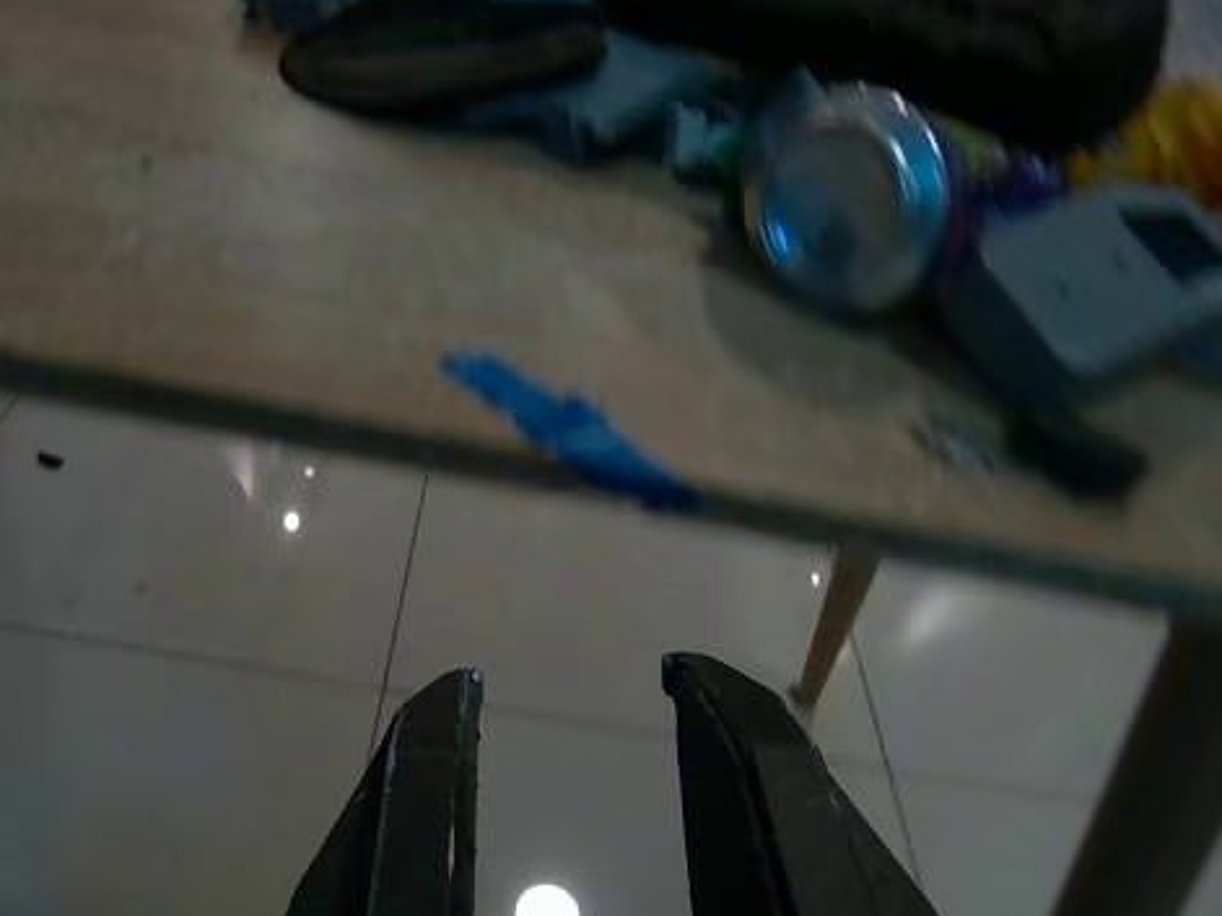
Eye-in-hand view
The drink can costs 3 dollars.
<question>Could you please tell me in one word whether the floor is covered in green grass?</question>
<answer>No</answer>
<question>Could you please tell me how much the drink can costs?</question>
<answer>The drink can costs 3 dollars.</answer>
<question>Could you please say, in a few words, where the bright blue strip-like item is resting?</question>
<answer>On the table's edge</answer>
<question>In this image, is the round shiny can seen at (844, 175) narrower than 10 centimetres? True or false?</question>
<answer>true</answer>
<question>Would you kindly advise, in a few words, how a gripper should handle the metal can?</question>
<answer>Grip its sides gently, without crushing</answer>
